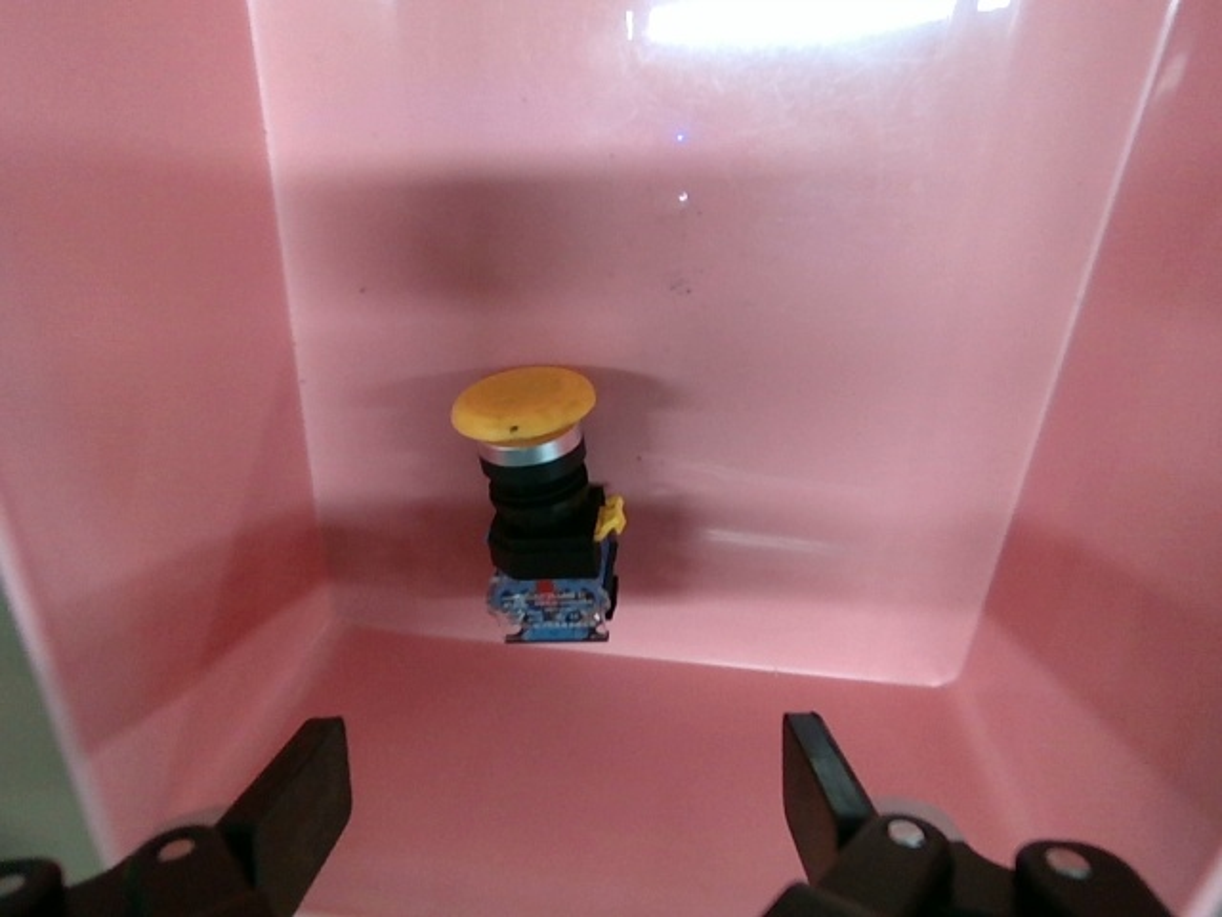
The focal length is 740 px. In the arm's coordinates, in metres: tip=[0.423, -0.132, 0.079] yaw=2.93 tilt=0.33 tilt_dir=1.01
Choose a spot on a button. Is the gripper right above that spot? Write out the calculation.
Button: pixel (543, 499)
Where the gripper would land: (596, 594)
Gap right in the image ≈ -0.014 m
Gap up in the image ≈ 0.030 m
Image right, in the arm's axes = (cos(yaw), sin(yaw)) = (cos(2.93), sin(2.93)) = (-0.978, 0.210)
Image up, in the arm's axes = (-sin(yaw), cos(yaw)) = (-0.210, -0.978)
Move = gap right × image right + gap up × image up = -0.014 × (-0.978, 0.210) + 0.030 × (-0.210, -0.978) = (0.007, -0.032) m
Goal = tip + move = (0.423, -0.132) + (0.007, -0.032) = (0.430, -0.164) m
Length of the move = √(0.007² + (-0.032)²) = 0.033 m
Lined up (within 0.02 m)? 0.033 ≥ 0.02, so no
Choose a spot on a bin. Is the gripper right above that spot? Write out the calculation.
Bin: pixel (155, 381)
Where the gripper would land: (596, 594)
Gap right in the image ≈ -0.099 m
Gap up in the image ≈ 0.070 m
Image right, in the arm's axes = (cos(yaw), sin(yaw)) = (cos(2.93), sin(2.93)) = (-0.978, 0.210)
Image up, in the arm's axes = (-sin(yaw), cos(yaw)) = (-0.210, -0.978)
Move = gap right × image right + gap up × image up = -0.099 × (-0.978, 0.210) + 0.070 × (-0.210, -0.978) = (0.082, -0.089) m
Goal = tip + move = (0.423, -0.132) + (0.082, -0.089) = (0.505, -0.221) m
Length of the move = √(0.082² + (-0.089)²) = 0.121 m
Lined up (within 0.02 m)? 0.121 ≥ 0.02, so no
